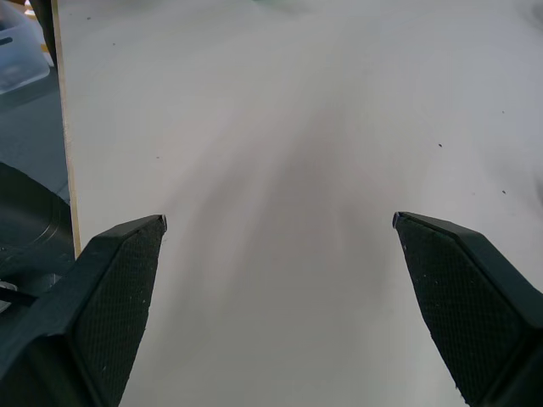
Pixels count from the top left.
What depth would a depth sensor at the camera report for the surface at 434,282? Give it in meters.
0.081m
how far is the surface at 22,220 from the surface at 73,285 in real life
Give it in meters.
0.432m
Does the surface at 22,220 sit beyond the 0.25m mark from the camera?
yes
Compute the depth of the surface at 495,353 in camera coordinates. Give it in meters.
0.062m
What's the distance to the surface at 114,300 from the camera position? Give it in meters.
0.068m
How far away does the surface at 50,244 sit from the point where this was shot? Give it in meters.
0.455m
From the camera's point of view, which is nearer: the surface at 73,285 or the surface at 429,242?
the surface at 73,285
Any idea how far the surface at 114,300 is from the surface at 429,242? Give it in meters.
0.074m
